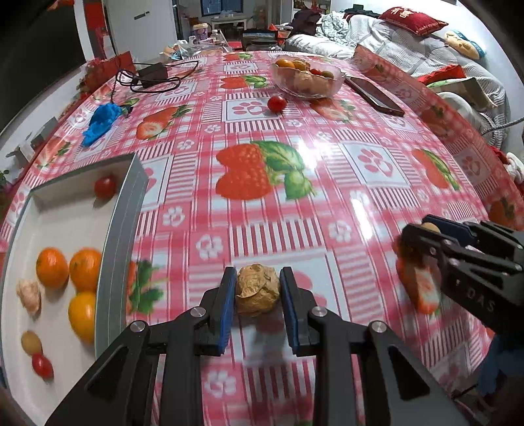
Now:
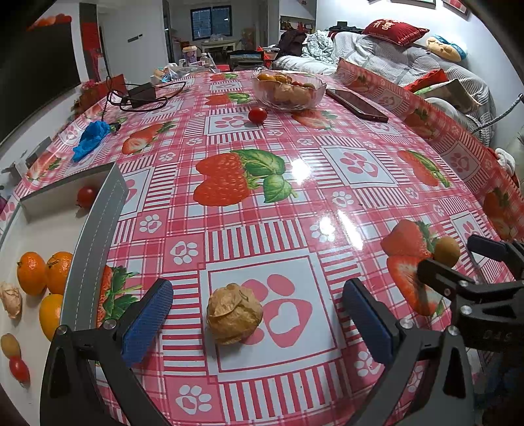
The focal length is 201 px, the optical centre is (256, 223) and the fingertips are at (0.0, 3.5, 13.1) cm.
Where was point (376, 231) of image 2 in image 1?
[388, 232]
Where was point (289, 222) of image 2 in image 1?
[309, 220]
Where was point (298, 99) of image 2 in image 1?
[317, 89]
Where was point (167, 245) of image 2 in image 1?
[192, 239]
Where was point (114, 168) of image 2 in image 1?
[135, 160]
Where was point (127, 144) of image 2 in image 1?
[142, 128]
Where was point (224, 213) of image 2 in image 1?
[247, 208]
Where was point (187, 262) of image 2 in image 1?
[213, 258]
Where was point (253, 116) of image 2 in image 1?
[274, 106]
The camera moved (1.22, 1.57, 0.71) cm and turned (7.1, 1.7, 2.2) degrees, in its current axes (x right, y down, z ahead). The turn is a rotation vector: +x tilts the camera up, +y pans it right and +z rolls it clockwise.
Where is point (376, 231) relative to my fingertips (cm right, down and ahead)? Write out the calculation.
In image 1: (388, 232)
Lens distortion: noticeable, but triangulation still works here
With the camera's turn undone = (388, 232) rotated by (-7.1, -1.7, -2.2) degrees = (382, 252)
Disparity in y = 252 - 231 = 21 px
Pixels from centre = 252 - 223 = 29 px
Depth = (focal length * move down - pixels from centre * move ahead) / disparity = (201 * 1.57 - 29 * 0.71) / 21 = (315.57 - 20.59) / 21 = 294.98 / 21 = 14.0 cm
Right of the camera ~ 9.5 cm
Down from the camera ~ 0.6 cm
From the fingertips = (right, down, depth) - fingertips = (9.5, 0.6, 14.0) - (0.0, 3.5, 13.1) = (9.5, -2.9, 0.9) cm
Is that point where the fingertips would close? no
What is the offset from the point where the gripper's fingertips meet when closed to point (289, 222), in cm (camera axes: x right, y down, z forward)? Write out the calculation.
In image 1: (309, 220)
Lens distortion: small
With the camera's turn undone = (309, 220) rotated by (-7.1, -1.7, -2.2) degrees = (303, 243)
Disparity in y = 243 - 222 = 21 px
Pixels from centre = 243 - 223 = 20 px
Depth = (focal length * move down - pixels from centre * move ahead) / disparity = (201 * 1.57 - 20 * 0.71) / 21 = (315.57 - 14.2) / 21 = 301.37 / 21 = 14.4 cm
Right of the camera = (x - centre x) * depth / focal length = (289 - 256) * 14.4 / 201 = 2.4 cm
Down from the camera = (y - centre y) * depth / focal length = (222 - 223) * 14.4 / 201 = -0.1 cm
From the fingertips = (right, down, depth) - fingertips = (2.4, -0.1, 14.4) - (0.0, 3.5, 13.1) = (2.4, -3.6, 1.3) cm
Is that point where the fingertips would close? no
